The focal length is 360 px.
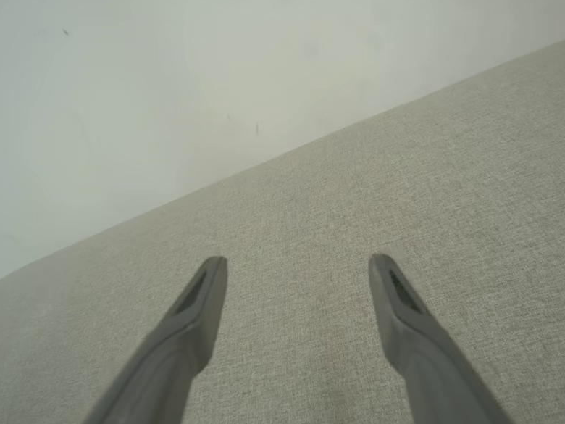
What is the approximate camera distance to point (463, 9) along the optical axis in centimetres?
51.2

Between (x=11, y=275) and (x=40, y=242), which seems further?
(x=40, y=242)

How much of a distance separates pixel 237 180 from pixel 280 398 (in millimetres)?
314

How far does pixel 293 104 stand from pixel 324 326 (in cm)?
46.6

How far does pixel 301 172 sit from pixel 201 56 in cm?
31.1

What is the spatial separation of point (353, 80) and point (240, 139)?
0.209 metres

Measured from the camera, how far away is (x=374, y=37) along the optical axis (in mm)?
541

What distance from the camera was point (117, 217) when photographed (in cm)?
73.8

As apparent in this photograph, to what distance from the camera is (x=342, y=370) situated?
6.91 inches

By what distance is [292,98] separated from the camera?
596 mm

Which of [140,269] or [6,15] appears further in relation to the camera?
[6,15]

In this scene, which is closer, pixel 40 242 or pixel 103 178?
pixel 103 178

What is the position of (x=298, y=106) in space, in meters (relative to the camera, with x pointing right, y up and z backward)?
(0.028, 0.169, -0.601)

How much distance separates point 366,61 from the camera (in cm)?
55.9

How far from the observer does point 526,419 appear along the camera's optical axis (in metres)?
0.126

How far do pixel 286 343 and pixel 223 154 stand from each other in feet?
1.622

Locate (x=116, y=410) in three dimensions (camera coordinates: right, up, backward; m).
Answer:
(-0.030, -0.036, -0.062)

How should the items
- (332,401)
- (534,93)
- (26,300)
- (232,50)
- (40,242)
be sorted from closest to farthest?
(332,401), (534,93), (26,300), (232,50), (40,242)

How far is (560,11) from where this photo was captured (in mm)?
499

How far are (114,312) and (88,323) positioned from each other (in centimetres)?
2.7

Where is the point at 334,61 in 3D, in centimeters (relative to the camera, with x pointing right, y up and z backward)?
(8.0, 22.6, -56.3)

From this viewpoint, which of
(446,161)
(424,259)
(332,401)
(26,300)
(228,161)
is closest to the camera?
(332,401)

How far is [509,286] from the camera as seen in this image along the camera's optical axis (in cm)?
16.9
